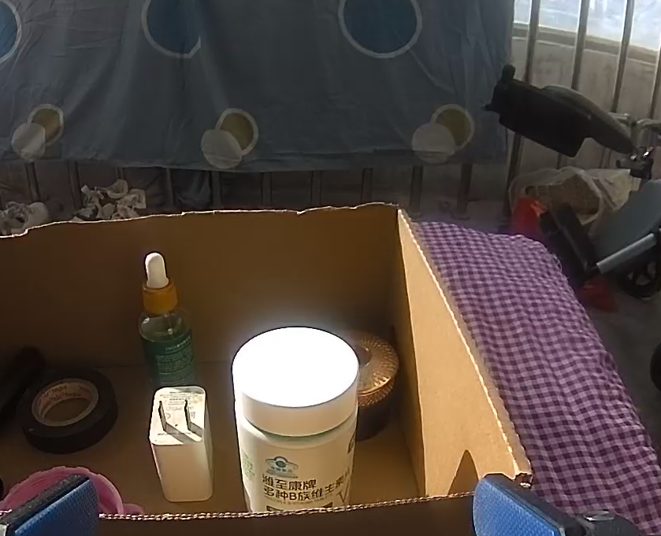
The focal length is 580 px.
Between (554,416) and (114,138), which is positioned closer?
(554,416)

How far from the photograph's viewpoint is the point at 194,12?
1.330 m

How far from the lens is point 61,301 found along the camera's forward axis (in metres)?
0.338

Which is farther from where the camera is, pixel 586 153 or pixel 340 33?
pixel 586 153

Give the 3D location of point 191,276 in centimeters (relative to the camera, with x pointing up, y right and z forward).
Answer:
(-0.4, -8.1, 34.1)

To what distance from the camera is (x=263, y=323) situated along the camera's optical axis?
0.360 metres

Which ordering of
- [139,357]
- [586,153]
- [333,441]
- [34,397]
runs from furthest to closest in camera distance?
[586,153], [139,357], [34,397], [333,441]

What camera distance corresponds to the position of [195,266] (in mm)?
338

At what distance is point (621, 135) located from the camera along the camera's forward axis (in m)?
1.028

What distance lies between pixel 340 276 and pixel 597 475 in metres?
0.193

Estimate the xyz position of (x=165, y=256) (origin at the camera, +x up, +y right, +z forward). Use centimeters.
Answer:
(0.8, -9.6, 33.3)

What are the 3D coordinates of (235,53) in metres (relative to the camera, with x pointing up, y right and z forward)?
(0.542, -0.229, 1.392)

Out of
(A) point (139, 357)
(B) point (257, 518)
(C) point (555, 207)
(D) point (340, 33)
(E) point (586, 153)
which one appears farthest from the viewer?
(E) point (586, 153)

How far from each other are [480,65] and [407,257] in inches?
49.80

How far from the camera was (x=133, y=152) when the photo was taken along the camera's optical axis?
1503 mm

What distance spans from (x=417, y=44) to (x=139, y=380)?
49.65 inches

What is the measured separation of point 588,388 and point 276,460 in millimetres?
241

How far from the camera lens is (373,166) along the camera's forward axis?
155.8 centimetres

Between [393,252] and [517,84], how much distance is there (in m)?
0.830

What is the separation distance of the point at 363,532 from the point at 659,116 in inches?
68.44

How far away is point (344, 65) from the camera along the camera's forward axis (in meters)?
1.416

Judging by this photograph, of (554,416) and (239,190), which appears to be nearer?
(554,416)

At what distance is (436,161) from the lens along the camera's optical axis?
60.82 inches
